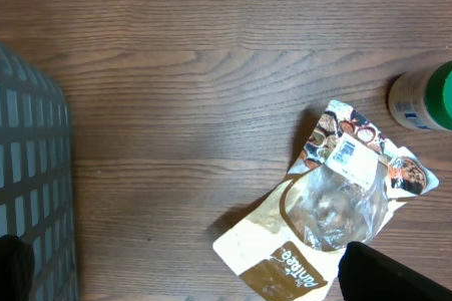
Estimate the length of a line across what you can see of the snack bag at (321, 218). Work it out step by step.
Real span ≈ 21.0 cm
Endpoints: (259, 294), (387, 139)
Span in the image = √((387 - 259)² + (294 - 139)²) = 201 px
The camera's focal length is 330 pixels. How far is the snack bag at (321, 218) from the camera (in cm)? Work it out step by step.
Distance = focal length · real span / span in the image = 330 · 21.0 / 201 = 34.5 cm
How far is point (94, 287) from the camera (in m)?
0.389
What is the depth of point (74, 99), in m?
0.379
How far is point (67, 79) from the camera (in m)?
0.378
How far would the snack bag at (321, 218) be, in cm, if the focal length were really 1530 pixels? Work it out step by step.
Distance = focal length · real span / span in the image = 1530 · 21.0 / 201 = 159.9 cm
